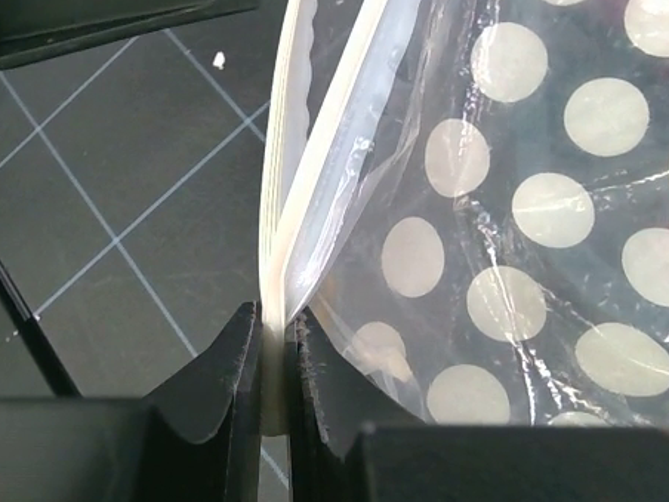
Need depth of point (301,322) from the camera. 12.4 centimeters
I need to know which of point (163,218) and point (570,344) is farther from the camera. Point (163,218)
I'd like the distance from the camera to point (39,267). 35.1 centimeters
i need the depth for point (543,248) 21.5 centimeters
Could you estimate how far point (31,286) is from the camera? 35.0 centimeters
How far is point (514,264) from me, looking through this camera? 21.5 centimeters
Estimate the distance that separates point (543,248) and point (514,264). 1.2 centimeters
